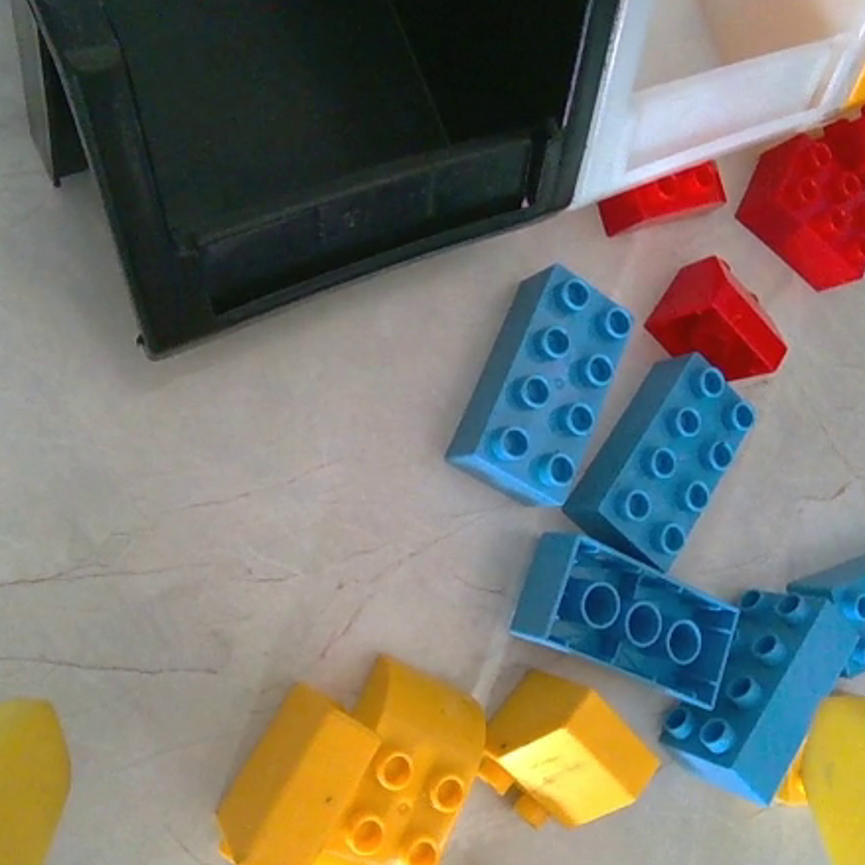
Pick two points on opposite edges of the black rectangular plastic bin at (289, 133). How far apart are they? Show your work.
Real size ~ 12.9 cm
Edge pixels: (46, 162), (579, 162)
Apparent size = 579 - 46 = 533 px
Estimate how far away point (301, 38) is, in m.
0.216
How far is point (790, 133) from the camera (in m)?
0.280
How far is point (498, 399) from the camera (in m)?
0.213
